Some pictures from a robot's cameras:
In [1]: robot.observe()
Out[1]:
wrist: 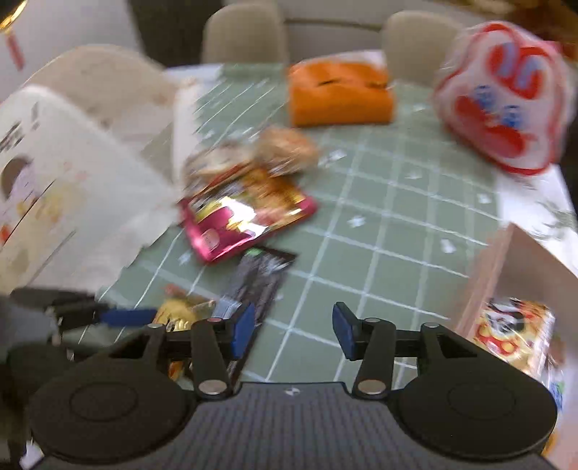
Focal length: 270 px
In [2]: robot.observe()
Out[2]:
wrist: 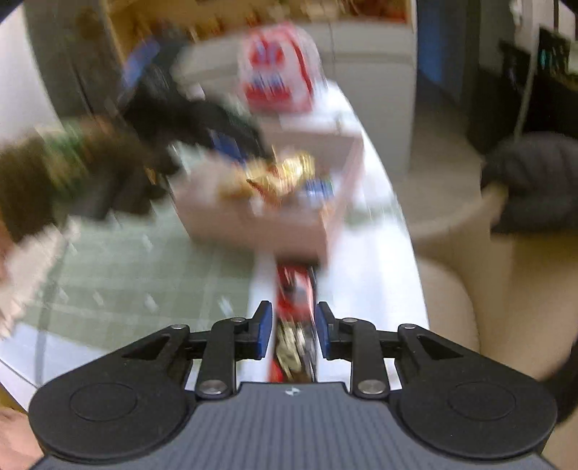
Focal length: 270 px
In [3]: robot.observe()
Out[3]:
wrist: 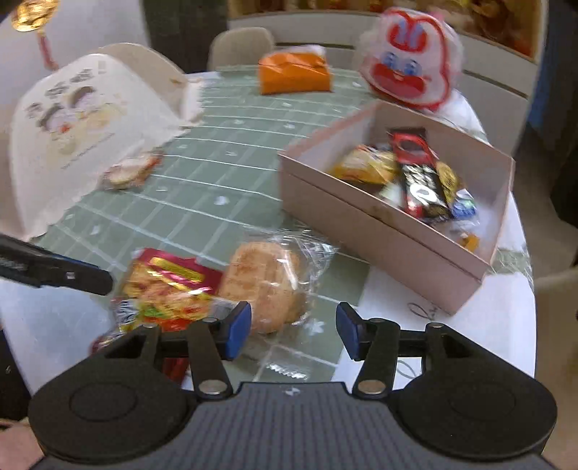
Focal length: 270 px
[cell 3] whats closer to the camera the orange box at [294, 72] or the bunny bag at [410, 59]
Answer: The bunny bag is closer to the camera.
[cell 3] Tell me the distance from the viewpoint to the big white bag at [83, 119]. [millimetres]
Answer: Around 326 mm.
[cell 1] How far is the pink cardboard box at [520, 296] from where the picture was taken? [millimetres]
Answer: Somewhere near 180 mm.
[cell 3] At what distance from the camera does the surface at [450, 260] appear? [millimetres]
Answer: 164 mm, roughly.
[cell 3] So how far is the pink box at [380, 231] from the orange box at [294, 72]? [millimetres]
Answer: My estimate is 459 mm.
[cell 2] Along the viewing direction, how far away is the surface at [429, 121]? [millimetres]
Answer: I'd estimate 2097 mm.
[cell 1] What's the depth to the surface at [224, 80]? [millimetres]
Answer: Estimated at 487 mm.
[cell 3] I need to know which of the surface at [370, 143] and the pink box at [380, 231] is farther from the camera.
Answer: The surface at [370, 143] sits farther back.
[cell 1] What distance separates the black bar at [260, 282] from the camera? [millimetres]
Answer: Its depth is about 241 mm.
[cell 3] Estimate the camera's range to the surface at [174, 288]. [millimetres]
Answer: 208 mm, roughly.
